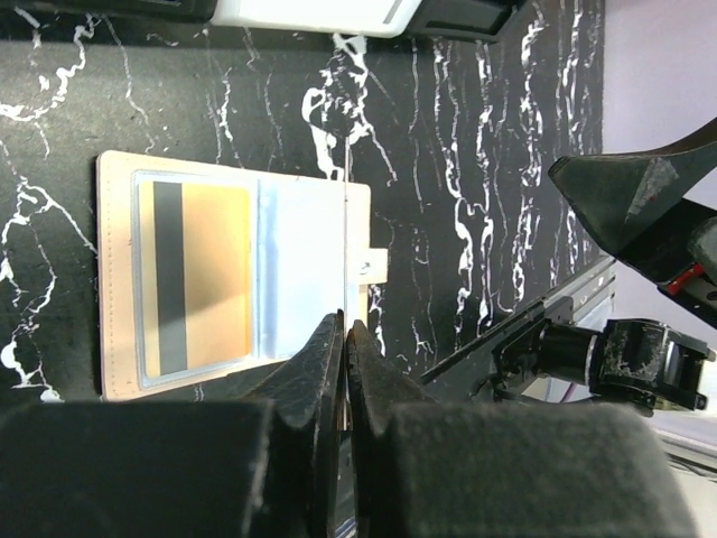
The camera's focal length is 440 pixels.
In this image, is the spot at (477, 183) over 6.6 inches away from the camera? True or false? True.
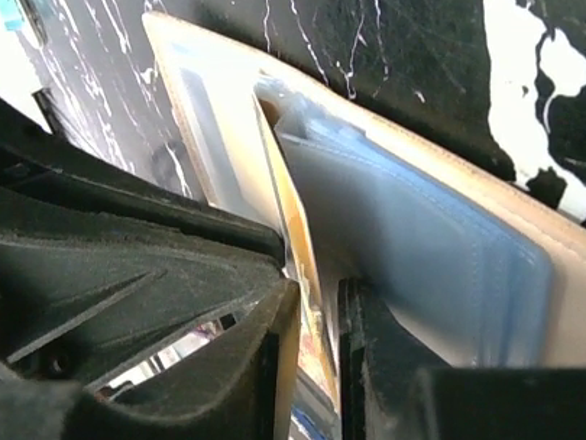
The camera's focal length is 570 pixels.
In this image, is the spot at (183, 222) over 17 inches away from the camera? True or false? False.
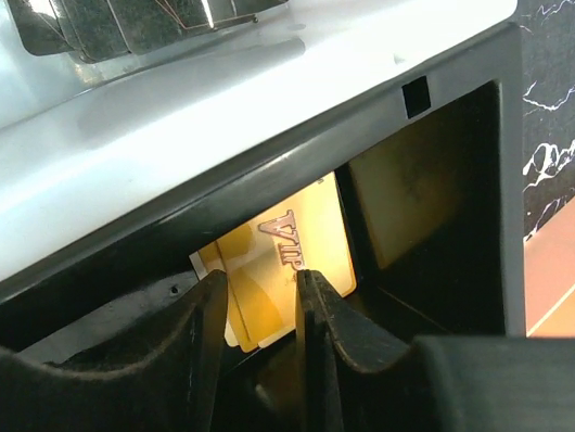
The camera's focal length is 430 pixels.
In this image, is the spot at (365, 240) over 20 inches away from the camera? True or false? False.
